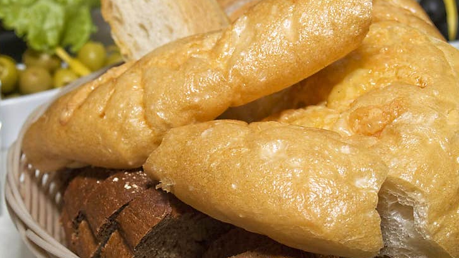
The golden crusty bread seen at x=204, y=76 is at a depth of 19.4 inches.
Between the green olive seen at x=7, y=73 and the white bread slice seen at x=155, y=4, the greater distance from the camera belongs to the green olive.
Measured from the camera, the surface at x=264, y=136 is 18.5 inches away.
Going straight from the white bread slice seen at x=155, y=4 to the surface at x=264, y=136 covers 5.7 inches.
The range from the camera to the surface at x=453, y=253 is 18.2 inches.
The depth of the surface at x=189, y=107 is 19.5 inches.
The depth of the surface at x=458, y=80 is 19.6 inches.
